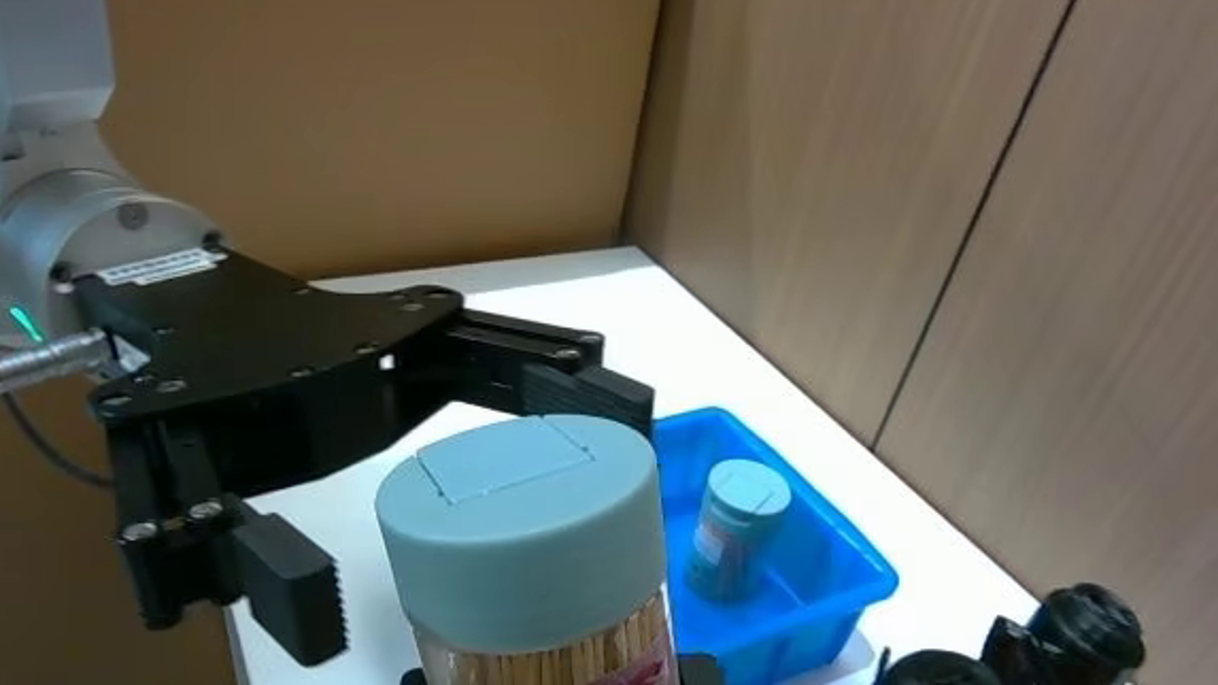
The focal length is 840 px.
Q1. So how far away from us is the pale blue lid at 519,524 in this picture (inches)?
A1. 4.9in

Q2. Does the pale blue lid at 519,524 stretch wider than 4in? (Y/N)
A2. N

